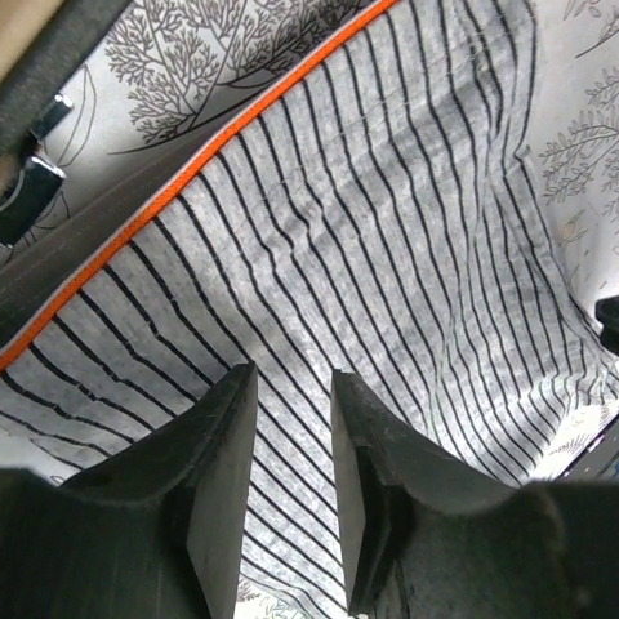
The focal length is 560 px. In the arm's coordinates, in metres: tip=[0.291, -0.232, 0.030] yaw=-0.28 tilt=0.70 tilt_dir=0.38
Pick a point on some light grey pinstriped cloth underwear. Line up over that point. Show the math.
Light grey pinstriped cloth underwear: pixel (346, 250)
Going straight down, the gripper lands at: (267, 362)
Error right in the picture: about 0.025 m
Error up in the picture: about 0.029 m
Picture right, in the arm's axes = (cos(yaw), sin(yaw)) = (cos(-0.28), sin(-0.28)) = (0.961, -0.276)
Picture up, in the arm's axes = (-sin(yaw), cos(yaw)) = (0.276, 0.961)
Move = error right * picture right + error up * picture up = 0.025 * (0.961, -0.276) + 0.029 * (0.276, 0.961) = (0.032, 0.021) m
Goal = tip + move = (0.291, -0.232) + (0.032, 0.021) = (0.323, -0.211) m
Distance to move = sqrt(0.032^2 + 0.021^2) = 0.038 m
Lined up already (within 0.02 m)? 0.038 >= 0.02, so no
